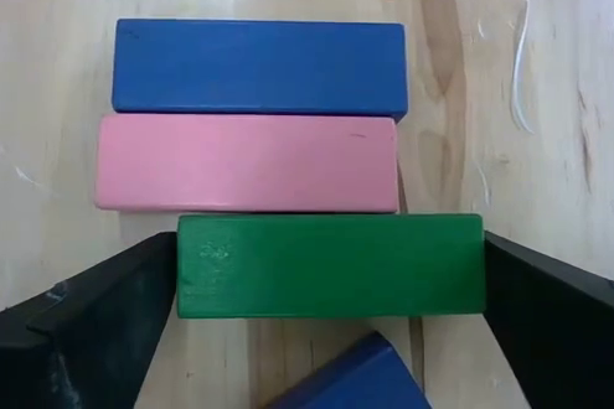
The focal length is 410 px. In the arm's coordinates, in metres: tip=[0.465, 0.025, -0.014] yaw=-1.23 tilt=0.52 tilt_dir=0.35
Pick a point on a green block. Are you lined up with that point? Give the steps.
Green block: pixel (268, 265)
Spot straight below the gripper: (331, 251)
Error right in the picture: about -0.016 m
Error up in the picture: about -0.003 m
Picture right, in the arm's axes = (cos(yaw), sin(yaw)) = (cos(-1.23), sin(-1.23)) = (0.334, -0.942)
Picture up, in the arm's axes = (-sin(yaw), cos(yaw)) = (0.942, 0.334)
Move = error right * picture right + error up * picture up = -0.016 * (0.334, -0.942) + (-0.003) * (0.942, 0.334) = (-0.008, 0.014) m
Target = tip + move = (0.465, 0.025) + (-0.008, 0.014) = (0.457, 0.039) m
Distance to move = sqrt((-0.008)^2 + 0.014^2) = 0.016 m
Lined up (within 0.02 m)? 0.016 < 0.02, so yes
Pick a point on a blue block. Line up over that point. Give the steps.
Blue block: pixel (194, 66)
Spot straight below the gripper: (331, 251)
Error right in the picture: about -0.034 m
Error up in the picture: about 0.044 m
Picture right, in the arm's axes = (cos(yaw), sin(yaw)) = (cos(-1.23), sin(-1.23)) = (0.334, -0.942)
Picture up, in the arm's axes = (-sin(yaw), cos(yaw)) = (0.942, 0.334)
Move = error right * picture right + error up * picture up = -0.034 * (0.334, -0.942) + 0.044 * (0.942, 0.334) = (0.030, 0.047) m
Target = tip + move = (0.465, 0.025) + (0.030, 0.047) = (0.495, 0.072) m
Distance to move = sqrt(0.030^2 + 0.047^2) = 0.056 m
Lined up to begin with (within 0.02 m)? 0.056 >= 0.02, so no
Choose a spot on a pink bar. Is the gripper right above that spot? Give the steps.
Pink bar: pixel (243, 162)
Spot straight below the gripper: (331, 251)
Error right in the picture: about -0.022 m
Error up in the picture: about 0.021 m
Picture right, in the arm's axes = (cos(yaw), sin(yaw)) = (cos(-1.23), sin(-1.23)) = (0.334, -0.942)
Picture up, in the arm's axes = (-sin(yaw), cos(yaw)) = (0.942, 0.334)
Move = error right * picture right + error up * picture up = -0.022 * (0.334, -0.942) + 0.021 * (0.942, 0.334) = (0.012, 0.028) m
Target = tip + move = (0.465, 0.025) + (0.012, 0.028) = (0.477, 0.053) m
Distance to move = sqrt(0.012^2 + 0.028^2) = 0.030 m
Lined up (within 0.02 m)? 0.030 >= 0.02, so no
